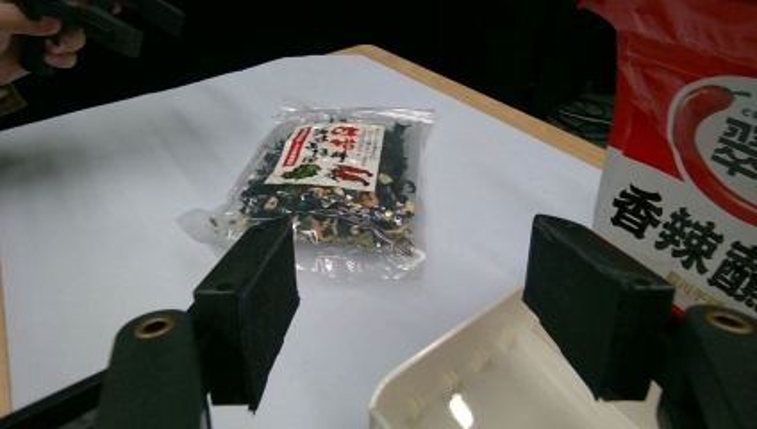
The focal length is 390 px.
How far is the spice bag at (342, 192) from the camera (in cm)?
36.6
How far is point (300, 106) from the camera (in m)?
0.503
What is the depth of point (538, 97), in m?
1.639
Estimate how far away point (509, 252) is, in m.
0.320
